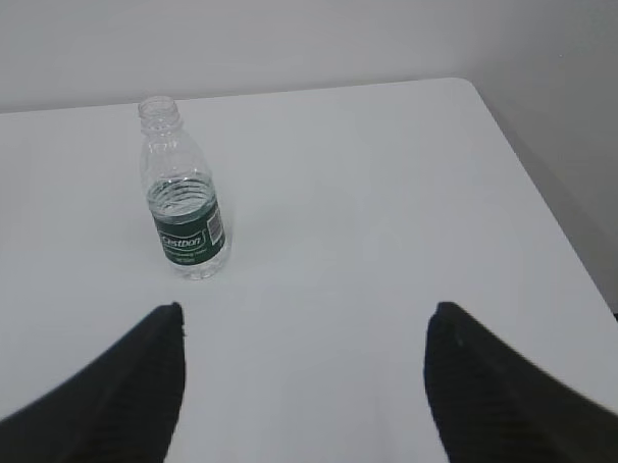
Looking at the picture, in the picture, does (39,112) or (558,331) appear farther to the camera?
(39,112)

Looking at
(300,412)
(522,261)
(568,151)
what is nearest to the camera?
(300,412)

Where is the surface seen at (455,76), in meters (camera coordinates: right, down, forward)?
(0.213, -0.225, 0.726)

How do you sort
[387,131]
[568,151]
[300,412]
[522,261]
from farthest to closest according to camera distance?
[568,151] > [387,131] > [522,261] > [300,412]

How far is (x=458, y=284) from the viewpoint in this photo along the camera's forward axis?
45.7cm

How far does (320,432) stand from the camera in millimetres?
366

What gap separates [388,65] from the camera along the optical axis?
71.3 centimetres

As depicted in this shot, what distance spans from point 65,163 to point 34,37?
0.617 ft

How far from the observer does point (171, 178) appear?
1.346 feet

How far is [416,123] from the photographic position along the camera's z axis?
2.125 feet

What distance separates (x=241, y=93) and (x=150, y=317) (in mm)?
671

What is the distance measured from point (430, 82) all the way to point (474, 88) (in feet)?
0.202

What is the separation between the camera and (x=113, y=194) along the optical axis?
0.570 metres

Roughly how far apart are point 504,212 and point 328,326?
0.757 feet

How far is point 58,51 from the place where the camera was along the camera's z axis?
0.672m

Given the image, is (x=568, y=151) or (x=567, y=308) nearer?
(x=567, y=308)

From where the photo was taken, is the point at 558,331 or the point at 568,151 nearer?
the point at 558,331

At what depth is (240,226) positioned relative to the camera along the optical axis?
1.720 feet

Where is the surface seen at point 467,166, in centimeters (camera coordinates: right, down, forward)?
(18.3, -7.5, 58.0)

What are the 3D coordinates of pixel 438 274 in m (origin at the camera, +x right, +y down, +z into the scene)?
(0.119, 0.040, 0.466)

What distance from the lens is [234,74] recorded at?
28.22 inches

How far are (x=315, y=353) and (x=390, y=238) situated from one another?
0.495 ft

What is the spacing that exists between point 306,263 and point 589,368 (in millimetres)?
248
